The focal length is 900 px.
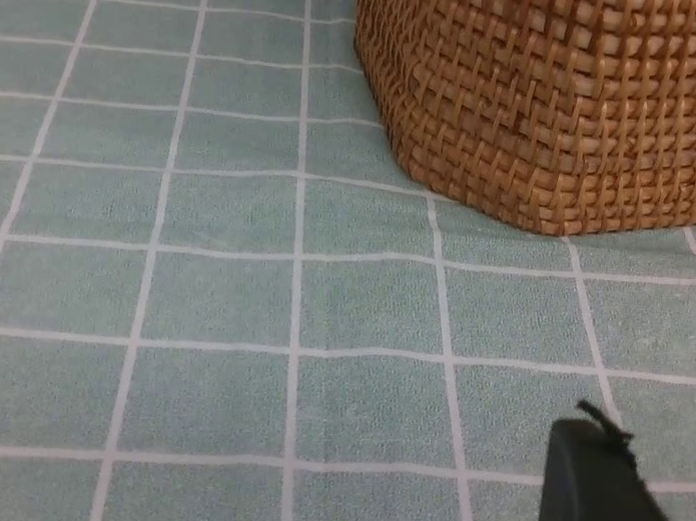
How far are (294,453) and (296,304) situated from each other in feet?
0.183

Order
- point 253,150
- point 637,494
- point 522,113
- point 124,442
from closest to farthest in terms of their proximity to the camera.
point 637,494
point 124,442
point 522,113
point 253,150

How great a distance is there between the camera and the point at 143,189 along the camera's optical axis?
0.320 m

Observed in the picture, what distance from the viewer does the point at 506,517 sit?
242mm

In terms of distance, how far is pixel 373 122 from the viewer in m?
0.365

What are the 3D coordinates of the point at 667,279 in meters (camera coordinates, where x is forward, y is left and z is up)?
(0.317, -0.110, -0.007)

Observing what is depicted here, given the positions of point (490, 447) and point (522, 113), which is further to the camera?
point (522, 113)

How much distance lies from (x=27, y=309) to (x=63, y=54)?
145 mm

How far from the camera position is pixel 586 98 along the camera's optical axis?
0.939ft

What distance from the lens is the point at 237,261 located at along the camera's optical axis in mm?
298

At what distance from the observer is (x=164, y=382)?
0.259m

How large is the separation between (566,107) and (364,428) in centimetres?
12.0

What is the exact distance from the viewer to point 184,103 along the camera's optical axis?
360 mm

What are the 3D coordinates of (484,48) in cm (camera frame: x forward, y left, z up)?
(29.3, -4.4, 6.8)

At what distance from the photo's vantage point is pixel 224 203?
31.9 centimetres

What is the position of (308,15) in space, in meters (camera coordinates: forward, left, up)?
(0.422, 0.018, 0.115)

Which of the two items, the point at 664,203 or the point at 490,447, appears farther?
the point at 664,203

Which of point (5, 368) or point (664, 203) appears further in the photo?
point (664, 203)

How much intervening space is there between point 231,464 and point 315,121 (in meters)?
0.163

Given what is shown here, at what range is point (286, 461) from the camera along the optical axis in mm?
246

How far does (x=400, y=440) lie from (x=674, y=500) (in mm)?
76

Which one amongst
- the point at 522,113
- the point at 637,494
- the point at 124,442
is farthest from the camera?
the point at 522,113

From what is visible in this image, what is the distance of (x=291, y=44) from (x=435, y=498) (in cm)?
23.0
